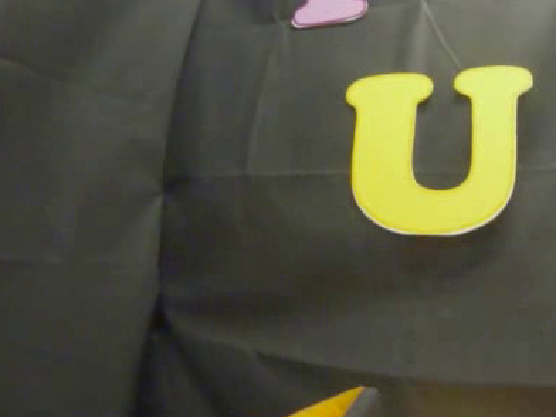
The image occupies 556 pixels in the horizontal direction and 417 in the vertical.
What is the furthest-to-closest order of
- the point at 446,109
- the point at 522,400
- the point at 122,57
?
1. the point at 122,57
2. the point at 446,109
3. the point at 522,400

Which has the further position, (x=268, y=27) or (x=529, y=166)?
(x=268, y=27)

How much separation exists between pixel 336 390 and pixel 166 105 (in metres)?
0.868

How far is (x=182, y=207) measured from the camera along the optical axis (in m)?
1.095

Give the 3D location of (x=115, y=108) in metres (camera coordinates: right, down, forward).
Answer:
(-0.414, -0.248, 1.030)

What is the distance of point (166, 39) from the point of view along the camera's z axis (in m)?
1.156

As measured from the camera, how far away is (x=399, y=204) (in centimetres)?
77.0

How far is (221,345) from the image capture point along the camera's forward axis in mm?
967

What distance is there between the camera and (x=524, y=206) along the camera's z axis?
638 millimetres

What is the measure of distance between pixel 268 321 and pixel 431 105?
572mm

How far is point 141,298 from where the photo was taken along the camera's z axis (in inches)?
41.35

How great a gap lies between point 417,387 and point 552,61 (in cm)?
70.4

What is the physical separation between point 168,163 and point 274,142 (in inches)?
13.63

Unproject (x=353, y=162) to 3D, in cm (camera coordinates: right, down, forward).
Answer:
(14.1, -9.7, 83.8)

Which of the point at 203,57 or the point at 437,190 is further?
the point at 203,57

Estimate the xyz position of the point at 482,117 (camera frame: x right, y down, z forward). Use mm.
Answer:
(343, -180, 701)

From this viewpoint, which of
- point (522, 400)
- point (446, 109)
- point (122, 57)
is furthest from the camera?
point (122, 57)

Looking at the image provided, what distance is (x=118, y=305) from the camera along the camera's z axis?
99.2cm

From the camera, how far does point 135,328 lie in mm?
1018

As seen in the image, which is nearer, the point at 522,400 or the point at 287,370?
the point at 522,400

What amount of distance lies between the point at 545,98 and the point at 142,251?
0.952 m

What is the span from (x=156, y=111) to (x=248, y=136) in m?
0.310

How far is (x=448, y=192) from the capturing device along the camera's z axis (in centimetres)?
71.9
